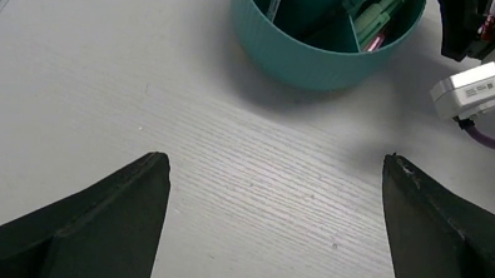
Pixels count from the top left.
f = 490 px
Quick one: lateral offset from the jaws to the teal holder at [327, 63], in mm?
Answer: 31 mm right
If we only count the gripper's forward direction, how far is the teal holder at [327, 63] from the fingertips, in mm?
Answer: 172 mm
